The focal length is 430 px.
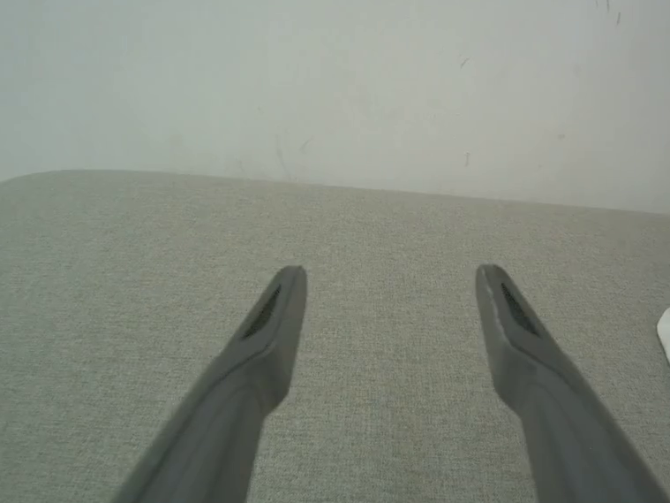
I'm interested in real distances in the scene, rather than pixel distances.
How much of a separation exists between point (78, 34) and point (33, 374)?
0.484 m

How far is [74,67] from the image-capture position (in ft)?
1.954

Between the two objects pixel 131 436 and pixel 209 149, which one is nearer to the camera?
pixel 131 436

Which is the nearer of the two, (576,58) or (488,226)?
(488,226)

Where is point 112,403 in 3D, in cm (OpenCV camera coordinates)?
(-11.2, 7.7, 24.5)

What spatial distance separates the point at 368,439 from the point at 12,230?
0.346 meters

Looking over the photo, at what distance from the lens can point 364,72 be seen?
0.543 m

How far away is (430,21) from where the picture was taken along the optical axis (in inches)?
19.41

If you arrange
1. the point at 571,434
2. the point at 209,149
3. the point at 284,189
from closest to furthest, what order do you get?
the point at 571,434
the point at 284,189
the point at 209,149

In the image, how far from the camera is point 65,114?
2.093ft

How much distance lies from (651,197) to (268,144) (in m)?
0.578

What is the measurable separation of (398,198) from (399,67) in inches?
7.72

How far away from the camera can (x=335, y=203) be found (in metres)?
0.440

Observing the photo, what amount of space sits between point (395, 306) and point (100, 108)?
0.540 meters

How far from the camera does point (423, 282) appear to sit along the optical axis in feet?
1.041

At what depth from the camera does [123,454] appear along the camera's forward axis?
224 millimetres

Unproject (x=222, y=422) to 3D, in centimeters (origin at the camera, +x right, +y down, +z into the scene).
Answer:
(-1.6, 2.5, 7.0)

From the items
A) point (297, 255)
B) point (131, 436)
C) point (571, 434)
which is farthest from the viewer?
point (297, 255)

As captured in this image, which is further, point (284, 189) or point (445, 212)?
point (284, 189)

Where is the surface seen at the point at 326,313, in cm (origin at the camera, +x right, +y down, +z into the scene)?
(-0.5, 4.0, 29.3)

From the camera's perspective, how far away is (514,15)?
0.472 metres

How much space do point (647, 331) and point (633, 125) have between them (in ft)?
1.296

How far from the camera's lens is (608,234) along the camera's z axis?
0.382 metres
